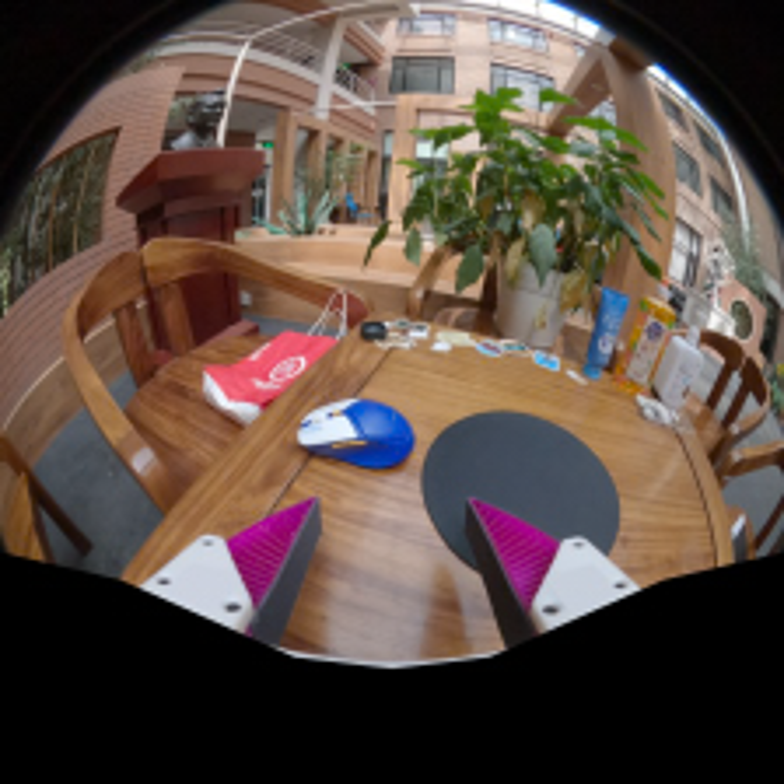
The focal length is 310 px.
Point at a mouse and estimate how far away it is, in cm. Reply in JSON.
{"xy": [365, 435], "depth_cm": 26.0}
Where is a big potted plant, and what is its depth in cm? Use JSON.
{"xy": [540, 232], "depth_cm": 60.2}
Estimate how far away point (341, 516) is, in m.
0.23
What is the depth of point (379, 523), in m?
0.22
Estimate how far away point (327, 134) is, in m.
4.26
